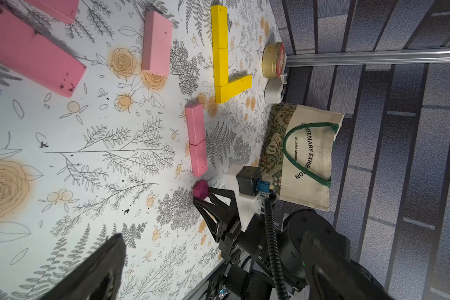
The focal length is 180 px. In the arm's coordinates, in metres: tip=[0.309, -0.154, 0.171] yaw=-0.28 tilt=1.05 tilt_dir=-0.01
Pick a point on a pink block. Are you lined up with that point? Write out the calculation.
Pink block: at (26, 49)
Spot straight below the gripper: (74, 175)
Gap right in the picture ~ -0.020 m
Gap up in the picture ~ 0.097 m
Picture right, in the arm's axes = (cos(yaw), sin(yaw)) = (cos(-0.28), sin(-0.28)) = (0.961, -0.276)
Picture up, in the arm's axes = (-sin(yaw), cos(yaw)) = (0.276, 0.961)
Move = gap right * picture right + gap up * picture up = -0.020 * (0.961, -0.276) + 0.097 * (0.276, 0.961) = (0.008, 0.099) m
New position = tip + move = (0.309, -0.154) + (0.008, 0.099) = (0.317, -0.055) m
Distance to move = sqrt(0.008**2 + 0.099**2) = 0.099 m
Lined up (within 0.02 m)? 0.099 >= 0.02, so no
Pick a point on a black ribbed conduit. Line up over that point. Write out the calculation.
Black ribbed conduit: at (268, 213)
Spot straight below the gripper: (74, 175)
Gap right in the picture ~ 0.137 m
Gap up in the picture ~ -0.068 m
Picture right, in the arm's axes = (cos(yaw), sin(yaw)) = (cos(-0.28), sin(-0.28)) = (0.961, -0.276)
Picture up, in the arm's axes = (-sin(yaw), cos(yaw)) = (0.276, 0.961)
Move = gap right * picture right + gap up * picture up = 0.137 * (0.961, -0.276) + (-0.068) * (0.276, 0.961) = (0.113, -0.103) m
New position = tip + move = (0.309, -0.154) + (0.113, -0.103) = (0.422, -0.257) m
Distance to move = sqrt(0.113**2 + (-0.103)**2) = 0.153 m
Lined up before moving (within 0.02 m)? 0.153 >= 0.02, so no
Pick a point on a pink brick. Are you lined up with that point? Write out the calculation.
Pink brick: at (195, 109)
Spot straight below the gripper: (74, 175)
Gap right in the picture ~ 0.163 m
Gap up in the picture ~ 0.046 m
Picture right, in the arm's axes = (cos(yaw), sin(yaw)) = (cos(-0.28), sin(-0.28)) = (0.961, -0.276)
Picture up, in the arm's axes = (-sin(yaw), cos(yaw)) = (0.276, 0.961)
Move = gap right * picture right + gap up * picture up = 0.163 * (0.961, -0.276) + 0.046 * (0.276, 0.961) = (0.169, -0.001) m
New position = tip + move = (0.309, -0.154) + (0.169, -0.001) = (0.478, -0.155) m
Distance to move = sqrt(0.169**2 + (-0.001)**2) = 0.169 m
Lined up (within 0.02 m)? 0.169 >= 0.02, so no
